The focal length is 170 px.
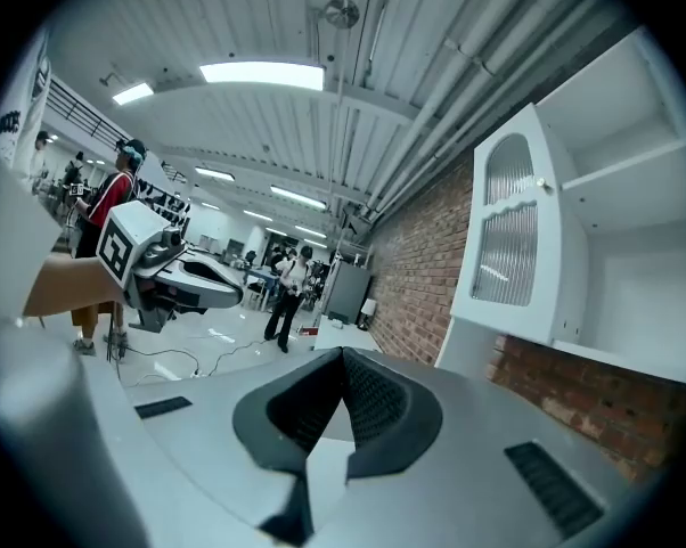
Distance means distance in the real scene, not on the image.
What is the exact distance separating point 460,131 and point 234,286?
61.93 inches

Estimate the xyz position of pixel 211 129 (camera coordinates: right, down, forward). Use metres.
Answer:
(-2.232, -2.396, 1.903)

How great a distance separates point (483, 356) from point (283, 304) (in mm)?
2305

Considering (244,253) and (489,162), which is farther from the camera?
(244,253)

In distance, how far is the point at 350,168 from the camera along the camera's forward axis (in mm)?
2353

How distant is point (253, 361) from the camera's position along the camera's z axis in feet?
5.74

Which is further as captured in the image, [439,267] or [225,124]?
[225,124]

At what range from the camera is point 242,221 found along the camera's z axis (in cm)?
413.6

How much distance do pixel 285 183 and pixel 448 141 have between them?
10.118ft

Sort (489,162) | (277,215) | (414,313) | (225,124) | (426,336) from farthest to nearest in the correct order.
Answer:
(277,215) > (225,124) > (414,313) > (426,336) > (489,162)

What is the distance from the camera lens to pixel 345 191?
114.59 inches

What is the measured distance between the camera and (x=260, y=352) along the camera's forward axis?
1.98 m

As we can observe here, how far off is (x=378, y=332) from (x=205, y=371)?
1.75m

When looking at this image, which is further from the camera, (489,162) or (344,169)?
(344,169)

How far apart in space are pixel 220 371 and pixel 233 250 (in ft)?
12.33

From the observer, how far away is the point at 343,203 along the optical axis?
138.68 inches

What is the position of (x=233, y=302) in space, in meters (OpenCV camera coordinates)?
(-0.136, 0.036, 0.192)

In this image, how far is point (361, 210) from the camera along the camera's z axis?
306.2 cm

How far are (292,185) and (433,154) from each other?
2.82m

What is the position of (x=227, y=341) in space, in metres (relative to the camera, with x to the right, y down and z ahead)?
(-1.470, 0.870, 1.894)

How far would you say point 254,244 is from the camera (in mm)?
4259

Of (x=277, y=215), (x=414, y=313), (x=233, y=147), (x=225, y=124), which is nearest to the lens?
(x=414, y=313)

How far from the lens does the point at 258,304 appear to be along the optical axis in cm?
355.4
